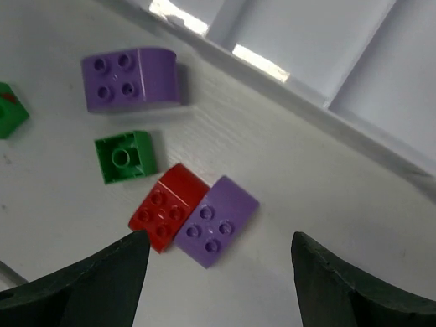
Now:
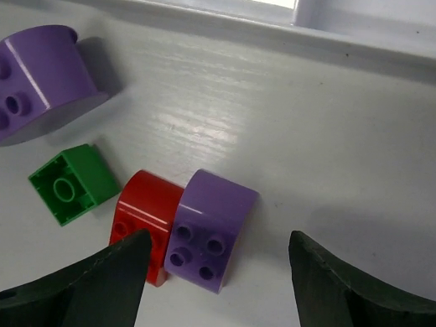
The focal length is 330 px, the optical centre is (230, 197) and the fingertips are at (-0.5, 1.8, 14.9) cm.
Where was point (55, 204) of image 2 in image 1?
[108, 166]
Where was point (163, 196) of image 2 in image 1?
[191, 187]
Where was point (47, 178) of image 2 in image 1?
[108, 145]
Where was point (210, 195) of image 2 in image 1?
[227, 196]
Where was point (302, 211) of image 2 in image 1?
[285, 222]
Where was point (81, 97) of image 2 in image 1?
[166, 100]
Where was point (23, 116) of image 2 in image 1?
[128, 98]
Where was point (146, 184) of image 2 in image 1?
[182, 175]
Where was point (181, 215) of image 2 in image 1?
[205, 203]
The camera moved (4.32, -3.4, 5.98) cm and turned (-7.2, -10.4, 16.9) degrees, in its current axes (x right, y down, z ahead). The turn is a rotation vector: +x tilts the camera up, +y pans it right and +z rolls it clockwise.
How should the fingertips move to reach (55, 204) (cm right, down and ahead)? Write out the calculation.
In image 1: (108, 166)
Lens distortion: small
With the camera's turn undone = (108, 166) rotated by (7.2, 10.4, -16.9) degrees = (161, 154)
Parallax in x = 161 - 55 = 106 px
Pixels from centre = 161 - 230 = -69 px
Depth = (focal length * move right - pixels from centre * move ahead) / parallax = (330 * 4.32 - (-69) * 5.98) / 106 = (1425.6 - (-412.62)) / 106 = 1838.22 / 106 = 17.3 cm
Right of the camera = (x - centre x) * depth / focal length = (55 - 230) * 17.3 / 330 = -9.2 cm
Down from the camera = (y - centre y) * depth / focal length = (204 - 197) * 17.3 / 330 = 0.4 cm
Offset = (right, down, depth) - fingertips = (-9.2, 0.4, 17.3) - (-0.5, 1.8, 14.9) = (-8.7, -1.4, 2.4) cm
Is that point where the fingertips would close? no
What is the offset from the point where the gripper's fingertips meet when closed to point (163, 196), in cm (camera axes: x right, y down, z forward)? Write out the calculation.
In image 1: (191, 187)
Lens distortion: small
With the camera's turn undone = (191, 187) rotated by (7.2, 10.4, -16.9) degrees = (243, 149)
Parallax in x = 243 - 163 = 80 px
Pixels from centre = 243 - 230 = 13 px
Depth = (focal length * move right - pixels from centre * move ahead) / parallax = (330 * 4.32 - 13 * 5.98) / 80 = (1425.6 - 77.74) / 80 = 1347.86 / 80 = 16.8 cm
Right of the camera = (x - centre x) * depth / focal length = (163 - 230) * 16.8 / 330 = -3.4 cm
Down from the camera = (y - centre y) * depth / focal length = (196 - 197) * 16.8 / 330 = -0.1 cm
Offset = (right, down, depth) - fingertips = (-3.4, -0.1, 16.8) - (-0.5, 1.8, 14.9) = (-2.9, -1.9, 1.9) cm
Is that point where the fingertips would close? no
